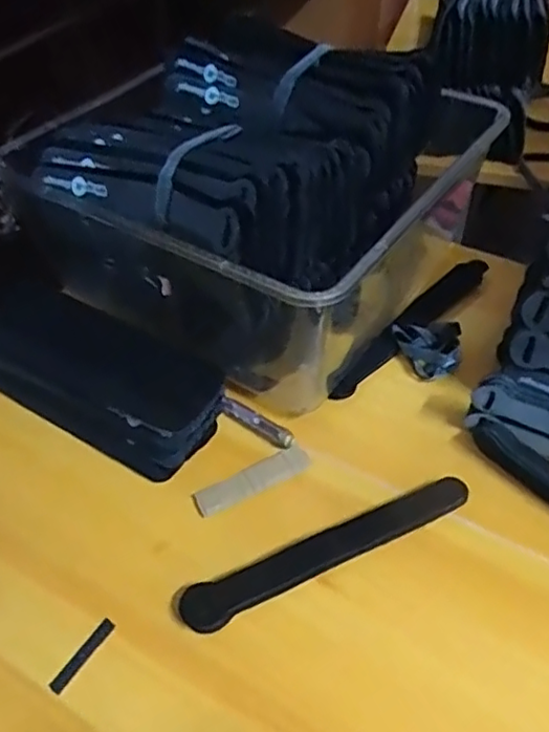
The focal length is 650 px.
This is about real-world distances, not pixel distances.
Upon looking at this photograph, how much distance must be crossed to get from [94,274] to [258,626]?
0.327 m

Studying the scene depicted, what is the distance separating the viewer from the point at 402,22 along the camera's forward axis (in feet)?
4.166

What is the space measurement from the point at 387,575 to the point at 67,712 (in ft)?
0.668

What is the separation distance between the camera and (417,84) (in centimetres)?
51.9

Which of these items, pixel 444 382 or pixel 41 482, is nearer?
pixel 41 482

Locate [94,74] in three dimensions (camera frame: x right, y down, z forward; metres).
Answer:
(-0.203, -0.329, 0.749)

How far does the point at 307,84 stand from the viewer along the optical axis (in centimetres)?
54.2

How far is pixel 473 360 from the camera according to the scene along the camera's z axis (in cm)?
56.8

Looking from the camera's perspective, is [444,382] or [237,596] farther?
[444,382]

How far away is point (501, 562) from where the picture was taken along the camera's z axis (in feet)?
1.369

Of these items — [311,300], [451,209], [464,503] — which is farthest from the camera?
[451,209]

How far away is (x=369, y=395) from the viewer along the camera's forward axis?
1.705 feet

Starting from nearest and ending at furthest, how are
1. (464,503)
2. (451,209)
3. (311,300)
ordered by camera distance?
(311,300) < (464,503) < (451,209)

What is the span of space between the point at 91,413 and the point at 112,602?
153 millimetres

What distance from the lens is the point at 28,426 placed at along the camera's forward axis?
1.665ft

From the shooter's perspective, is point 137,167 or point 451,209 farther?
point 451,209

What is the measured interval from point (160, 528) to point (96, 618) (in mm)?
70

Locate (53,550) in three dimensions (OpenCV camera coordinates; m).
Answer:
(-0.147, 0.122, 0.428)

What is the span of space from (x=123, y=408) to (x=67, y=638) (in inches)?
6.64

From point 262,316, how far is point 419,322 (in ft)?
0.613

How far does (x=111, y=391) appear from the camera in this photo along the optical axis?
1.630 feet

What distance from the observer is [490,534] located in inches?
17.00

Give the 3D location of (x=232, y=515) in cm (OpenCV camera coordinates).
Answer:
(-2.9, 10.2, 44.0)
